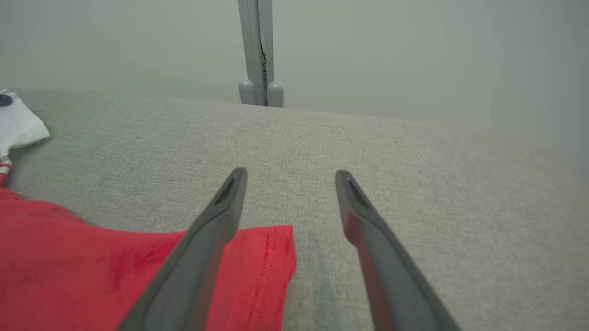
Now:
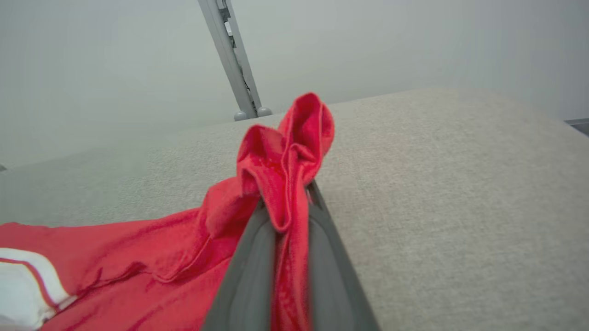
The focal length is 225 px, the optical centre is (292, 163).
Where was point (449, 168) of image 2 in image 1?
[513, 286]
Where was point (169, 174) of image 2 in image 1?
[137, 176]
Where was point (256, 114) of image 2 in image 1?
[266, 88]
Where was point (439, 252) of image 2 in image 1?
out of view
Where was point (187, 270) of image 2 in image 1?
out of view
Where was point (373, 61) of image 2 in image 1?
[416, 65]
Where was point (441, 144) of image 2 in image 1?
[505, 238]
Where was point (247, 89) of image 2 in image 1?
[262, 56]
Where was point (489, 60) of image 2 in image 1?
[537, 102]
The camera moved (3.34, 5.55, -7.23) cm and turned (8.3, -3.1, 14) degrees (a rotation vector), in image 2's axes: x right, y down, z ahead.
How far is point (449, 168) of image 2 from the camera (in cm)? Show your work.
Same point in image 1: (513, 286)
Lens distortion: too large to triangulate
Depth ≈ 19.1 cm
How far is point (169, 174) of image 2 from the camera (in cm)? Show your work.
Same point in image 1: (137, 176)
Lens distortion: small
Corrected for the turn = (137, 176) rotated by (-8.3, 3.1, -14) degrees = (161, 244)
Shift in y = 244 − 174 = 70 px
Pixels from centre = 244 − 163 = 81 px
Depth = (focal length × move down − pixels from centre × move ahead) ÷ shift = (225 × 5.55 − 81 × (-7.23)) ÷ 70 = (1248.75 − (-585.63)) ÷ 70 = 1834.38 ÷ 70 = 26.2 cm
